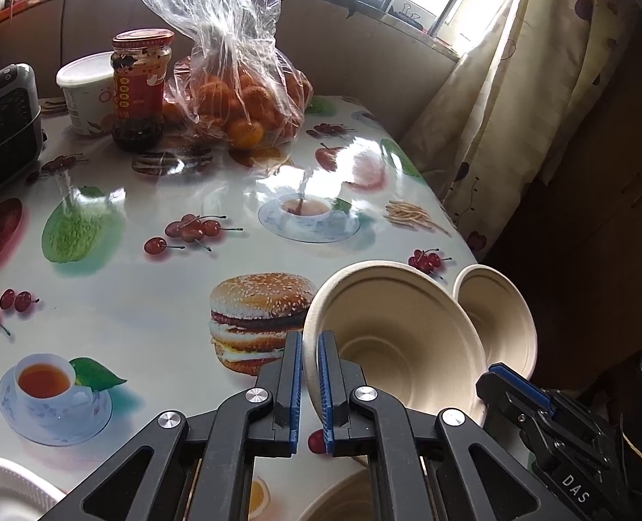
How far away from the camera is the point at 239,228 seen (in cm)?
24.3

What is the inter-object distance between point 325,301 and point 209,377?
0.320ft

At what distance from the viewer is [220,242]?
0.746ft

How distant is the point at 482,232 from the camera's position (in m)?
0.50

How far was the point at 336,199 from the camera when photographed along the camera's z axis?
1.037 feet

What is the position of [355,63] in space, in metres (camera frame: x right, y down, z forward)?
(0.077, -0.410, 0.484)

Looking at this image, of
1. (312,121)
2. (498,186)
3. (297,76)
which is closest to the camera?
(297,76)

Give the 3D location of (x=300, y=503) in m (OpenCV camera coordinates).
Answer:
(-0.011, 0.161, 0.135)

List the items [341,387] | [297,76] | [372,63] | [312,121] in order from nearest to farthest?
[341,387]
[297,76]
[312,121]
[372,63]

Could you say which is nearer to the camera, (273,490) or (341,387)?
(341,387)

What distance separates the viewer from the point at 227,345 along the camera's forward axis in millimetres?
183

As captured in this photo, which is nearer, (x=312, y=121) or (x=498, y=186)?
(x=312, y=121)

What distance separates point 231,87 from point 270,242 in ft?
0.61

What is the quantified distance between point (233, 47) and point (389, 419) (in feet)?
1.20

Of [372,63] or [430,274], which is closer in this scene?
[430,274]

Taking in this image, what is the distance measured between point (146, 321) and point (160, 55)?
0.24m

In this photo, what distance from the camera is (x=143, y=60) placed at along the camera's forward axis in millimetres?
174

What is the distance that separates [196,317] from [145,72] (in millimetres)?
235

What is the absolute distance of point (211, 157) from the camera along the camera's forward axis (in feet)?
0.93

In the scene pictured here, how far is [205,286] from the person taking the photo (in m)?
0.20

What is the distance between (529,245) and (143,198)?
3.265 ft

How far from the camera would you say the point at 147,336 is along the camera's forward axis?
6.40 inches

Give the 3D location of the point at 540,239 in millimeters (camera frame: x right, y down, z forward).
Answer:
(708, -73, 705)
